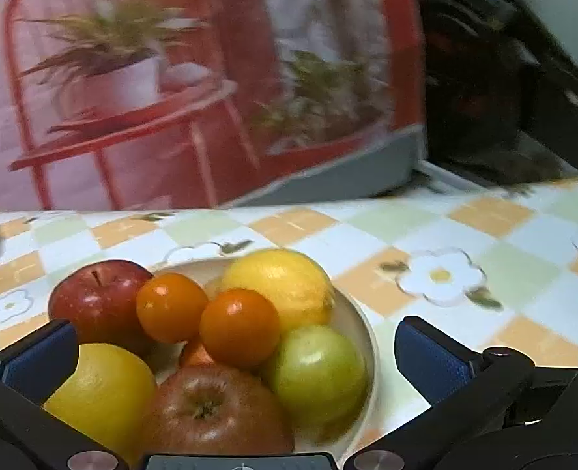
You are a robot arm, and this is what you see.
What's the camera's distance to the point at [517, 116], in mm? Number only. 1083
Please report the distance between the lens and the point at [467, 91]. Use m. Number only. 1.164
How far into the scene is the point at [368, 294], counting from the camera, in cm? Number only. 30.3
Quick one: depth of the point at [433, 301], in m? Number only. 0.285
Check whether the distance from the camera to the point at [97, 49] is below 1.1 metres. yes
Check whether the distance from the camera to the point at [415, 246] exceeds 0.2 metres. yes
